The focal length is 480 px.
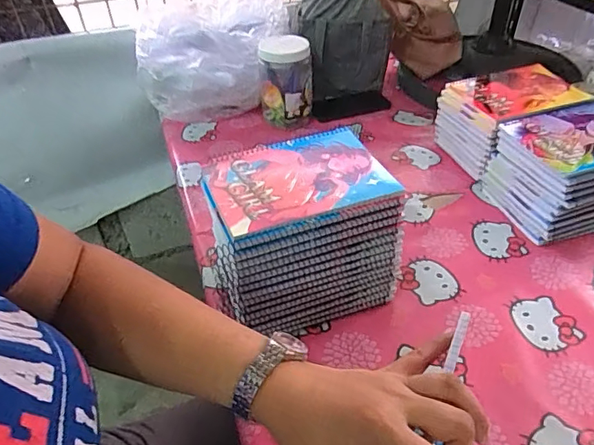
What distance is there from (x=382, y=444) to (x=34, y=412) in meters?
0.187

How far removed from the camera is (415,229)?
72.5 centimetres

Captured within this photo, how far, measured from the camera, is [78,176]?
1.016m

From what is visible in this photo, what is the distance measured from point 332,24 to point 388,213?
587mm

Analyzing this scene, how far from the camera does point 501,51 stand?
3.469 feet

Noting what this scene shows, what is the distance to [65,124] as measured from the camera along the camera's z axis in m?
0.985

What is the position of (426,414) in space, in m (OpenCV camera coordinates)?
(0.077, 0.114, 0.277)

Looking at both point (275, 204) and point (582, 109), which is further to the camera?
point (582, 109)

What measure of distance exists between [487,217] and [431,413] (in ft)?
1.747

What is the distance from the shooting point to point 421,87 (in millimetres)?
1076

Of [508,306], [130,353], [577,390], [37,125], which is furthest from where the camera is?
[37,125]

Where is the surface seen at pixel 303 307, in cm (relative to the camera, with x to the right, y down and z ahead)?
(0.8, 10.2, 56.7)

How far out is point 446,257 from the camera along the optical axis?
2.230 feet

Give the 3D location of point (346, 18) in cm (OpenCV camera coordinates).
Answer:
(10.1, -40.5, 96.9)

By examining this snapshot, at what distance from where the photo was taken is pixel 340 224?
1.696ft

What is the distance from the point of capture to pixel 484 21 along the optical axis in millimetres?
1444

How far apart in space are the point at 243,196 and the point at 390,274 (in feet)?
0.677

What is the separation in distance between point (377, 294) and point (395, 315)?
0.042 metres

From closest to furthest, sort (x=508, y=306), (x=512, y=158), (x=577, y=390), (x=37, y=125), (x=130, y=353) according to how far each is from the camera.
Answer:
(x=130, y=353) → (x=577, y=390) → (x=508, y=306) → (x=512, y=158) → (x=37, y=125)

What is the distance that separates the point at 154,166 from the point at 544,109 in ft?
2.546

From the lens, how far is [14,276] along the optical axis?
313 mm

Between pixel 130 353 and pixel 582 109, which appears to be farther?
pixel 582 109

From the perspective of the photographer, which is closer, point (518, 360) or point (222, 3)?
point (518, 360)
